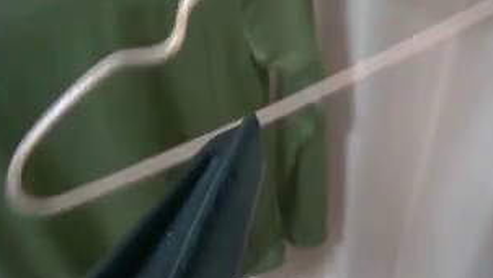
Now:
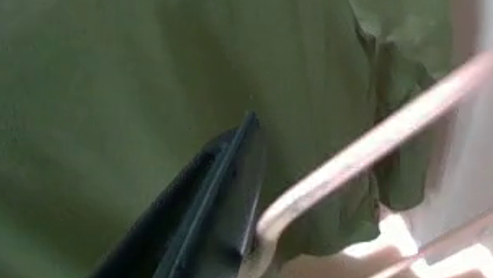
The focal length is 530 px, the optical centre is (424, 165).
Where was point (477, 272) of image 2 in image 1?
out of view
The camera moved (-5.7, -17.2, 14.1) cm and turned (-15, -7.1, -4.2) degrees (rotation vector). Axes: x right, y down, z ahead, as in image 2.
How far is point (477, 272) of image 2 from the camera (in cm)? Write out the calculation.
Same point in image 1: out of view, so can't triangulate
Estimated depth ≈ 109.3 cm
